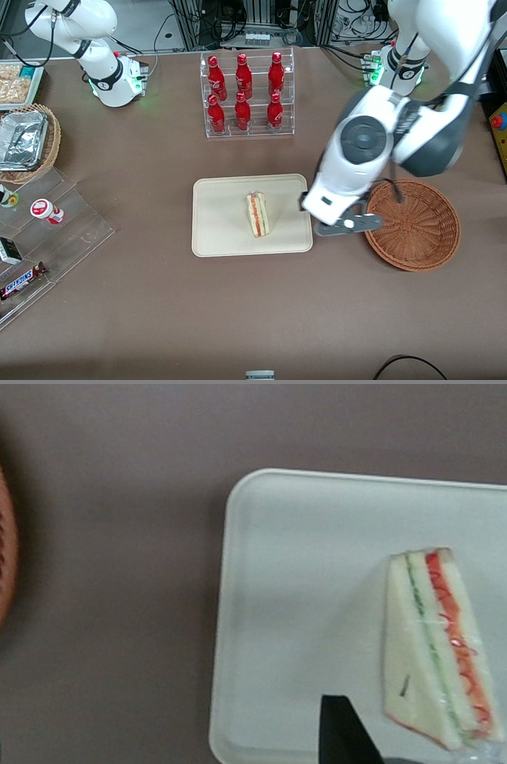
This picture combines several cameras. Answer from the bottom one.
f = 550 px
[request] left or right of the gripper, the tray seen at x=313, y=602?
[reply] right
[request] left or right of the gripper, the sandwich seen at x=439, y=649?
[reply] right
[request] Robot self-check: advance 22 cm in gripper direction; still short of the tray seen at x=313, y=602? (Y/N)
[reply] Y
[request] Teleop check — nudging the hand 39 cm forward, would it still be short of the sandwich seen at x=439, y=649? (Y/N)
[reply] N
